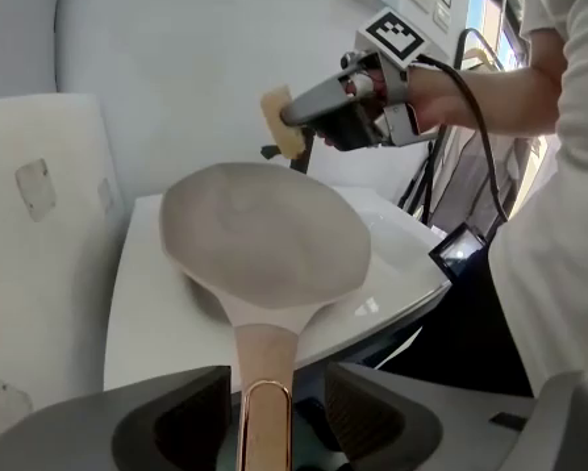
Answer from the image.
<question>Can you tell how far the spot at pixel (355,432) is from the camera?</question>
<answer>5.3cm</answer>
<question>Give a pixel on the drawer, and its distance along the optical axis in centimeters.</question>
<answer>no drawer in view</answer>
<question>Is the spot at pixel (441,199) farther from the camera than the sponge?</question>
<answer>yes</answer>
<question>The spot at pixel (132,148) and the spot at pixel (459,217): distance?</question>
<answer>120.7cm</answer>
